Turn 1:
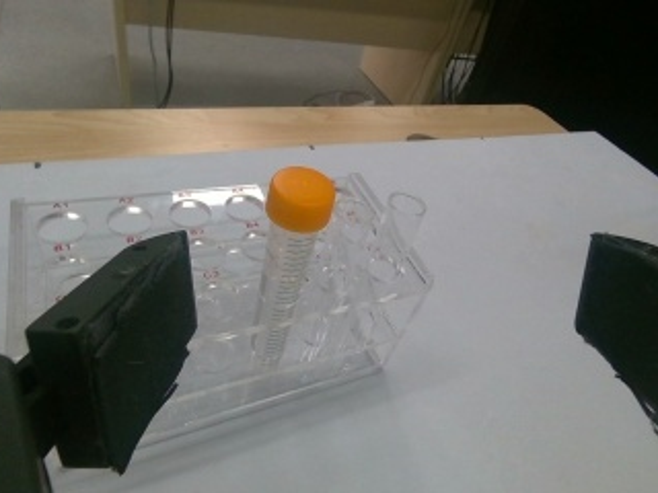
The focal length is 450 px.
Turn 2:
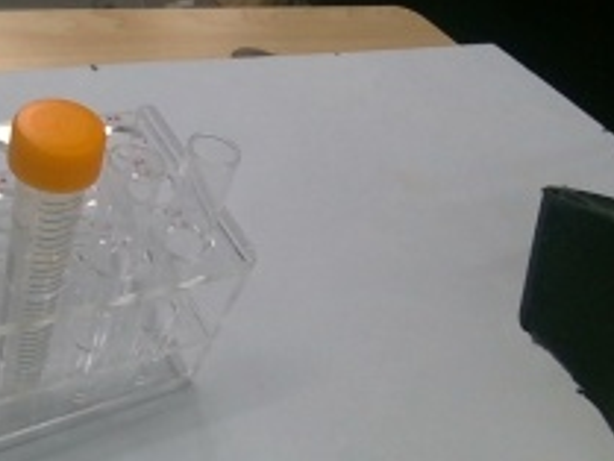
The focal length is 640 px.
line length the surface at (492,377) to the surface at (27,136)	10 inches
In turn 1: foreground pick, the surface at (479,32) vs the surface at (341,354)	The surface at (341,354)
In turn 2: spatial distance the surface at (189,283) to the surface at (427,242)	8 inches
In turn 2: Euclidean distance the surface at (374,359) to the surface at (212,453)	4 inches
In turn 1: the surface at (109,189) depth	12 inches
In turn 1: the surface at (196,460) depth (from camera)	7 inches
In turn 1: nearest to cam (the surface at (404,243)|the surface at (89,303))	The surface at (89,303)
